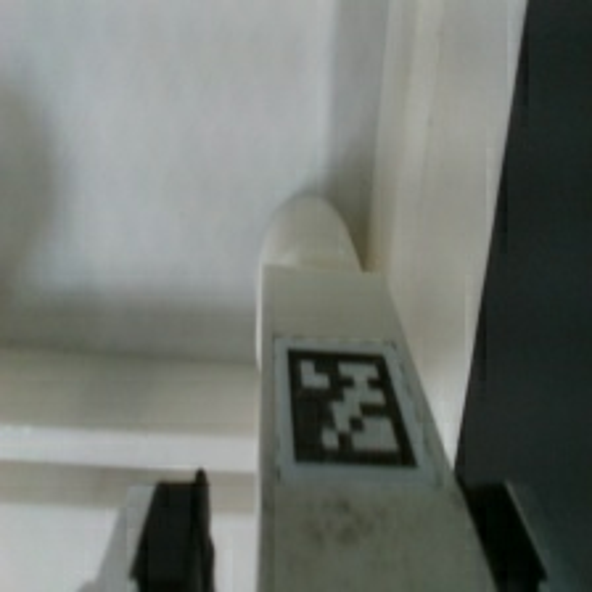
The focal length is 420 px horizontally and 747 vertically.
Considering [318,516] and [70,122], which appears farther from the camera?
[70,122]

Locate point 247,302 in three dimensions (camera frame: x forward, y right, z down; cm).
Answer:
(14.2, -1.8, 0.2)

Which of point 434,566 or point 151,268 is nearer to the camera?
point 434,566

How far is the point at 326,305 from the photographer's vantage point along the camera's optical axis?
97 millimetres

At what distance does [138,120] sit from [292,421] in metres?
0.082

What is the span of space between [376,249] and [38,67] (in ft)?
0.341

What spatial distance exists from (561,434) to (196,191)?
0.149 meters

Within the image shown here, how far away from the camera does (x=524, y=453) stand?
0.166m

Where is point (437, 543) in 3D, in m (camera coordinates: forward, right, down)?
(0.062, 0.020, 0.021)

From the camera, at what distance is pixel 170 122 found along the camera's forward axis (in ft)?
0.417

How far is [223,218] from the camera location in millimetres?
135

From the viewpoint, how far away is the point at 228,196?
13.4cm

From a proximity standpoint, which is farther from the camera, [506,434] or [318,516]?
[506,434]

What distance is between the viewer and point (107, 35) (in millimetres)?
120

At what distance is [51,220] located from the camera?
0.428 feet

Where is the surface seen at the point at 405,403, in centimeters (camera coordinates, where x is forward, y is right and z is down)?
(8.0, 2.0, 1.2)

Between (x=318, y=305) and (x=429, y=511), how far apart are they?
3.9 cm

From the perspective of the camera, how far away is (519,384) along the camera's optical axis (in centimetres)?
15.9

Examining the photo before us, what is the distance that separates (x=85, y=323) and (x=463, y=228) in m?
0.119

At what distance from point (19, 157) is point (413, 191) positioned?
0.115m

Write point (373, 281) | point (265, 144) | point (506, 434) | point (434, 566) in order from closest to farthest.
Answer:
point (434, 566) < point (373, 281) < point (265, 144) < point (506, 434)

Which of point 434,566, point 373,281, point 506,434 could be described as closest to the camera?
point 434,566

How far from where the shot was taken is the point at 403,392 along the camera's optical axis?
81mm
